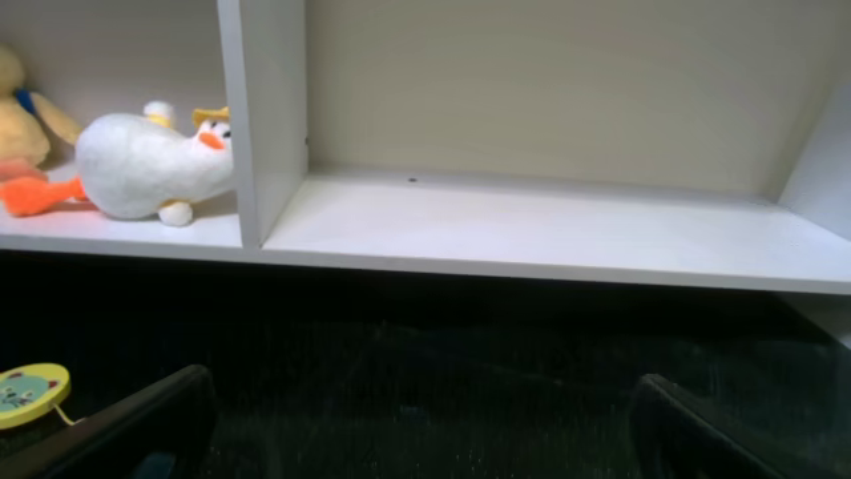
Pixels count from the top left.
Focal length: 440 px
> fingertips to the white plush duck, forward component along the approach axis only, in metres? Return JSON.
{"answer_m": 0.225}
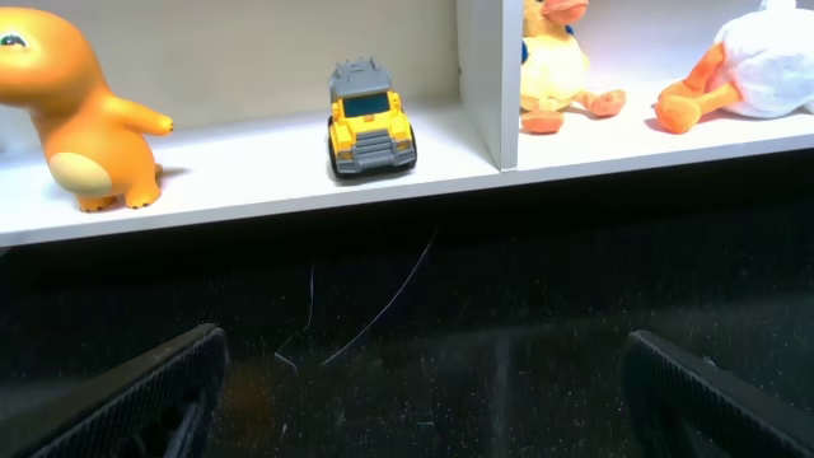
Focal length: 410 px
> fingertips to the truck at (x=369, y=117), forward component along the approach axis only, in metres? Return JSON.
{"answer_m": 0.221}
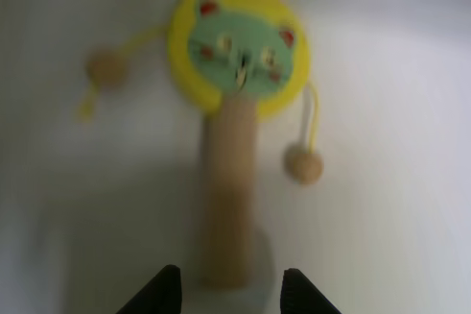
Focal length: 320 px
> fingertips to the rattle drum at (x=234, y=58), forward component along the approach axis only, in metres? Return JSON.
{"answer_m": 0.065}
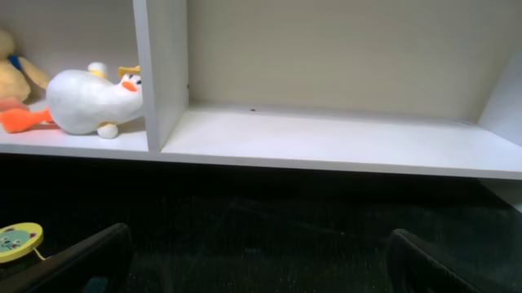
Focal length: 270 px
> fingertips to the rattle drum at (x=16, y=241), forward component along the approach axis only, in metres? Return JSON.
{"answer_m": 0.133}
